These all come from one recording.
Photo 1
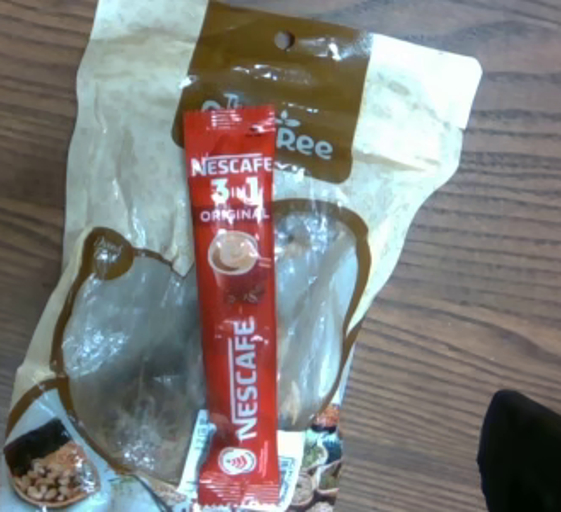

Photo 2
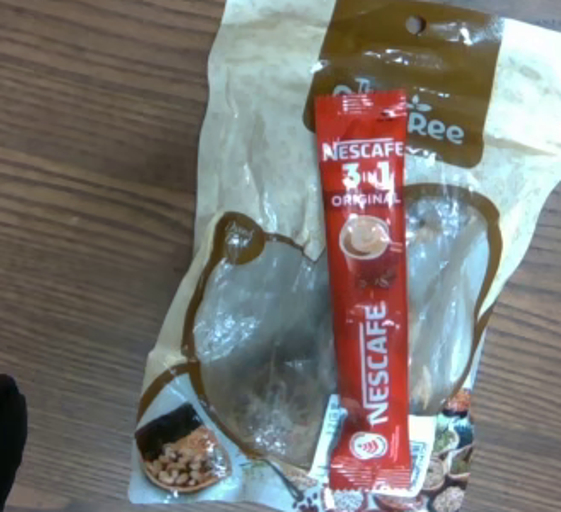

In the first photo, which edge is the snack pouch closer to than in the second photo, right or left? left
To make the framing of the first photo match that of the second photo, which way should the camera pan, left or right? left
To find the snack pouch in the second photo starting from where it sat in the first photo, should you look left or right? right
